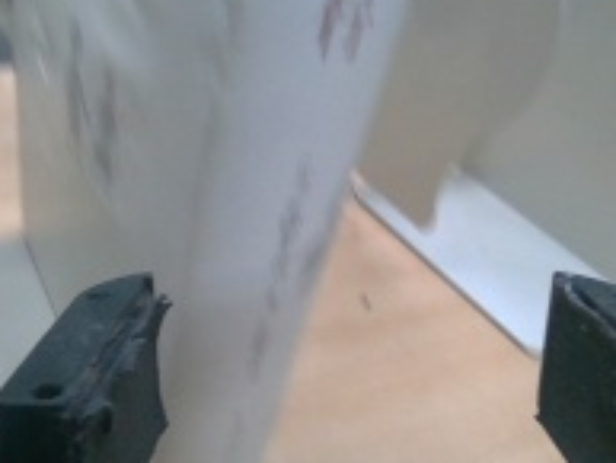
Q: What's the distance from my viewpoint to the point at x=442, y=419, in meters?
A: 0.253 m from the camera.
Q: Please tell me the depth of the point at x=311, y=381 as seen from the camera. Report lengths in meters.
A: About 0.254 m from the camera.
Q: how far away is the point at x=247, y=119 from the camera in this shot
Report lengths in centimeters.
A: It's roughly 13.7 cm from the lens.
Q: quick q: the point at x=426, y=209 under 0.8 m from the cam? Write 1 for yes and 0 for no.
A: 1
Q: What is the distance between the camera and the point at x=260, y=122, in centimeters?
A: Its depth is about 13.8 cm.
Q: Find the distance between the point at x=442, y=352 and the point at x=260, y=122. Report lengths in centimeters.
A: Roughly 17.5 cm in a straight line.
